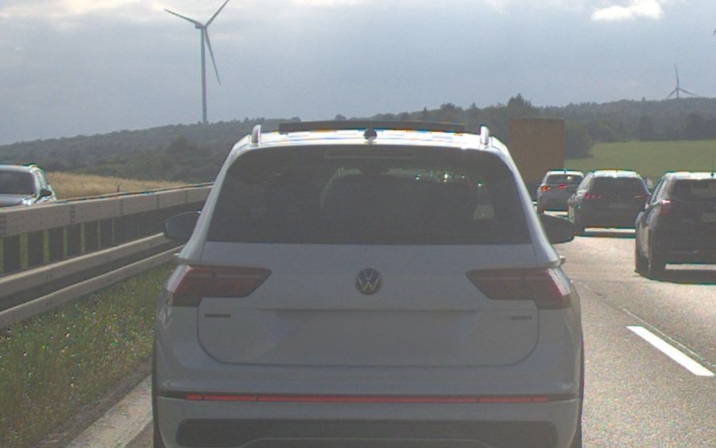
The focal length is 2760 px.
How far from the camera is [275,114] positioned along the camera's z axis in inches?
420

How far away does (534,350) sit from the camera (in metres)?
10.8

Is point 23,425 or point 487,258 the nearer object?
point 487,258

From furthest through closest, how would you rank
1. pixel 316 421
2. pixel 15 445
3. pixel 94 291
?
1. pixel 94 291
2. pixel 15 445
3. pixel 316 421

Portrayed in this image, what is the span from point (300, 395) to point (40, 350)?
575cm

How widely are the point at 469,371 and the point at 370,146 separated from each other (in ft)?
3.45

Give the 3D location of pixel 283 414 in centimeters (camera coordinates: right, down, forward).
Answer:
(-29, 73, 1072)

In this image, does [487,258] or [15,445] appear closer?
[487,258]

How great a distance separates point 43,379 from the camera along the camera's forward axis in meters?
15.5

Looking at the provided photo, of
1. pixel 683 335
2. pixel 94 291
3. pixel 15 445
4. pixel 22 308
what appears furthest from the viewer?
pixel 683 335

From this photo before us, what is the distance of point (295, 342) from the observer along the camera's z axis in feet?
35.5

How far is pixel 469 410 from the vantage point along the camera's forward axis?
10715 mm

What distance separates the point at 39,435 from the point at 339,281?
4.36m

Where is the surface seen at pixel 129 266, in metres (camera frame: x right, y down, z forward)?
(-1.95, 0.36, 23.69)

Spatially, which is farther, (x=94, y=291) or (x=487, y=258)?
(x=94, y=291)

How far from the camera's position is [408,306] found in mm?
11009

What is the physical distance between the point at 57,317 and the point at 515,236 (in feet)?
27.7

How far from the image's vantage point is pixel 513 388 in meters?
10.7

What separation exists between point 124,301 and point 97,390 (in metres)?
5.84

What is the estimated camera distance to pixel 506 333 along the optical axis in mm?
10801

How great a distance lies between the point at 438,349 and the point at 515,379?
1.25 feet

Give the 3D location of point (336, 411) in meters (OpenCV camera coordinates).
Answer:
(-0.09, 0.73, 10.79)

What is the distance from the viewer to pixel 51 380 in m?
15.9
